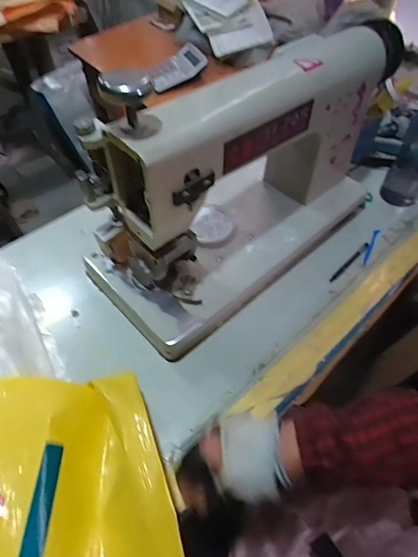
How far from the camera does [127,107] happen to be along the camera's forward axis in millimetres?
362

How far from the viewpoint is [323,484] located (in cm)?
34.1

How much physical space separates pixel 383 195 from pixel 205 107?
1.741 ft

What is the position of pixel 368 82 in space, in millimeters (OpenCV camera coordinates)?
(244, -300, 560)

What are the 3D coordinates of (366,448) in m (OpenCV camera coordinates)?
(0.144, 0.155, 0.334)

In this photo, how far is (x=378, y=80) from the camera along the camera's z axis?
563mm

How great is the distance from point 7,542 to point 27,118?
2.21 metres

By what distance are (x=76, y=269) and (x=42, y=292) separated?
6.7 cm

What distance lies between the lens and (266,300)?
1.944 ft

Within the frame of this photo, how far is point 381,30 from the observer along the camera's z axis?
1.948 feet

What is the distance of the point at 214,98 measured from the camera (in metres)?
0.44

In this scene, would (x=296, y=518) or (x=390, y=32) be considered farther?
(x=390, y=32)

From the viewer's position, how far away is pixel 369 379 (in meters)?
1.02

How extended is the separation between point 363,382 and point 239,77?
888mm

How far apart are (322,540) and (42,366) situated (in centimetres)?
41.7

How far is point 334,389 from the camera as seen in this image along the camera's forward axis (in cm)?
109.5

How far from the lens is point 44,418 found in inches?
16.31

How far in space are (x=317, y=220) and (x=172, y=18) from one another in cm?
104.1

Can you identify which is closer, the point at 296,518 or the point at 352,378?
the point at 296,518

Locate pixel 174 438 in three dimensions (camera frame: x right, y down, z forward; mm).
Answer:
(-45, 210, 479)

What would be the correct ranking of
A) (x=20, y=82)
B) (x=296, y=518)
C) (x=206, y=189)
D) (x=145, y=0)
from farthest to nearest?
(x=20, y=82) > (x=145, y=0) > (x=296, y=518) > (x=206, y=189)

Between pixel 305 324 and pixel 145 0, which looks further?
pixel 145 0

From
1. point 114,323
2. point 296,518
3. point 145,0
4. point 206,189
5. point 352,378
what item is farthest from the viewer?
point 145,0
